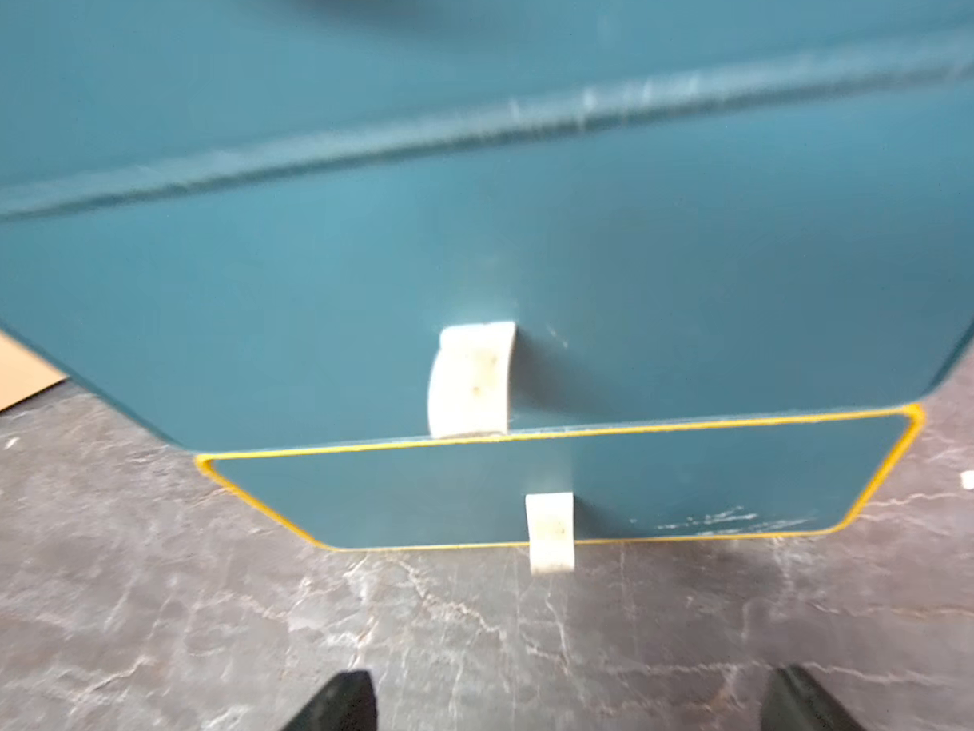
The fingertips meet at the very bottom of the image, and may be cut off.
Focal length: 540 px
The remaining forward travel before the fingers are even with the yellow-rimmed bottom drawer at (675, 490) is 6 cm.
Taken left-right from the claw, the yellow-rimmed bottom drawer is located 3 cm right.
